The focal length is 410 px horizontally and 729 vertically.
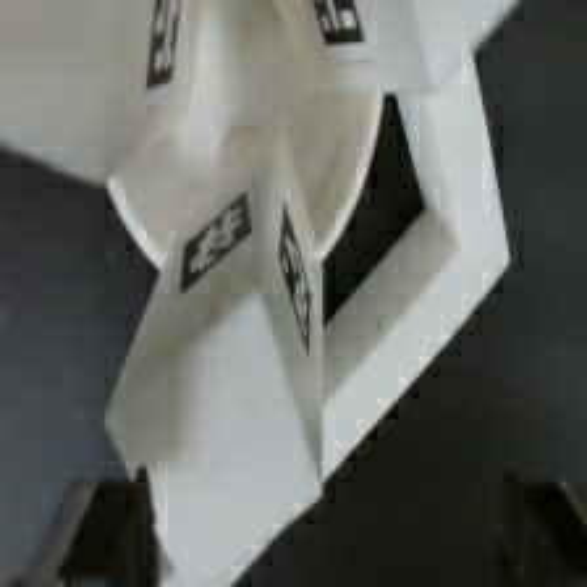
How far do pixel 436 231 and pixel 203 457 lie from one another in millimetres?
131

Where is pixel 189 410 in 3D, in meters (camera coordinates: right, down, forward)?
(-0.023, 0.014, 0.088)

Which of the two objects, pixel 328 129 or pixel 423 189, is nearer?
pixel 328 129

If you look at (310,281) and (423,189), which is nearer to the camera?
(310,281)

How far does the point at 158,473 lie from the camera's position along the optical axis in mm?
90

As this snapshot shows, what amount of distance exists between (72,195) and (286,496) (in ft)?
0.382

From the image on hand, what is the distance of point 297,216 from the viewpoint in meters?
0.133

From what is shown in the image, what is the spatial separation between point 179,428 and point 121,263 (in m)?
0.099

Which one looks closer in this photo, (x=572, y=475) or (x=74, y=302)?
(x=74, y=302)

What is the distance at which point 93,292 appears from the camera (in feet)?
0.563

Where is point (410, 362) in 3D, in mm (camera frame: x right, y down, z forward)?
(49, 18, 181)

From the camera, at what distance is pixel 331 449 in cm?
18.2

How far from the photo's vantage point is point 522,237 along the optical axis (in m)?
0.220

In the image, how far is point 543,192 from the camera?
0.712 ft

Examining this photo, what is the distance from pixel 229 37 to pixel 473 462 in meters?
0.195

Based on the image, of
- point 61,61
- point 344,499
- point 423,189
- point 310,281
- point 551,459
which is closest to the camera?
point 61,61

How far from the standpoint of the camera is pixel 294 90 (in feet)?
0.548

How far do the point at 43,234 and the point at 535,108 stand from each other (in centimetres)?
22.4

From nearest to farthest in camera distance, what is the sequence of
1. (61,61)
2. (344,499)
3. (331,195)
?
(61,61), (331,195), (344,499)

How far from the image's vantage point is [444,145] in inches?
6.33

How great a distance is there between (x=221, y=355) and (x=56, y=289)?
0.380 ft

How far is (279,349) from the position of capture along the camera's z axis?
90mm

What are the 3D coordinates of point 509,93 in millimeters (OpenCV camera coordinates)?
(101, -53, 199)
